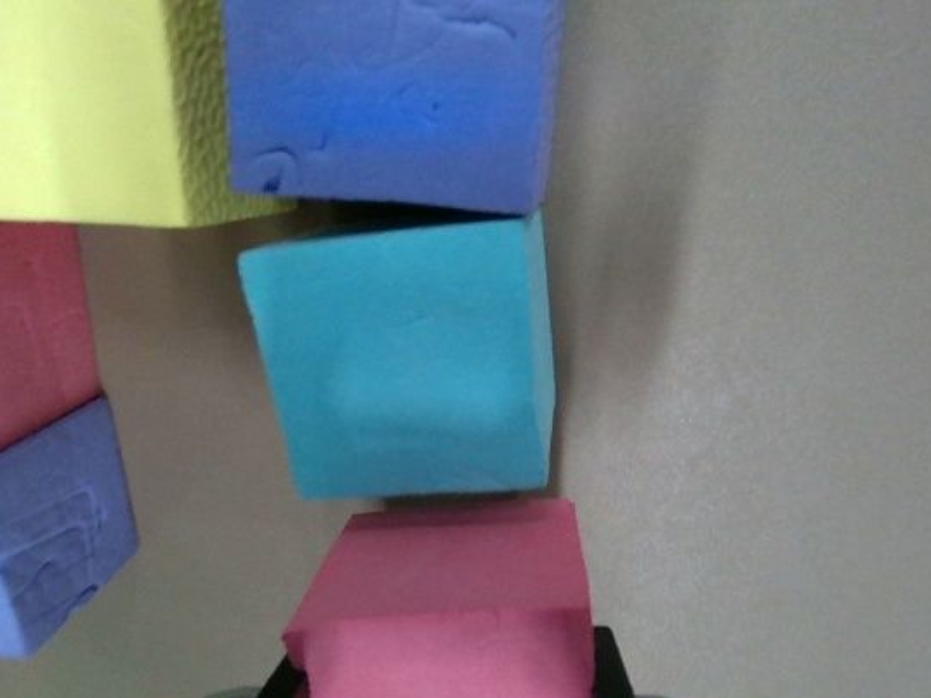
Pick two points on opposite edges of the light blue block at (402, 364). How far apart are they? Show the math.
Real size ≈ 5.9 cm
Edge pixels: (389, 230), (415, 493)
Apparent size = √((415 − 389)² + (493 − 230)²) = 264 px
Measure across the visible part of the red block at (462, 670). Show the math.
Real size ≈ 5.5 cm
Edge pixels: (310, 678), (592, 664)
Apparent size = √((592 − 310)² + (678 − 664)²) = 282 px
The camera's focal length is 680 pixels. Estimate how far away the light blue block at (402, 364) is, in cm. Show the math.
Distance = focal length × real size / apparent size = 680 × 5.9 / 264 = 15.2 cm
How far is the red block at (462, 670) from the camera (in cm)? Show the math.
Distance = focal length × real size / apparent size = 680 × 5.5 / 282 = 13.3 cm
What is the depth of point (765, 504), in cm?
21.0
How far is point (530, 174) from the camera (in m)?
0.13
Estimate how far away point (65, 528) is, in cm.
20.7
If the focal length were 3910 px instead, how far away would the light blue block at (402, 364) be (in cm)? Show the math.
Distance = focal length × real size / apparent size = 3910 × 5.9 / 264 = 87.4 cm
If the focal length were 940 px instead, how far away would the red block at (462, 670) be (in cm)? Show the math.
Distance = focal length × real size / apparent size = 940 × 5.5 / 282 = 18.3 cm
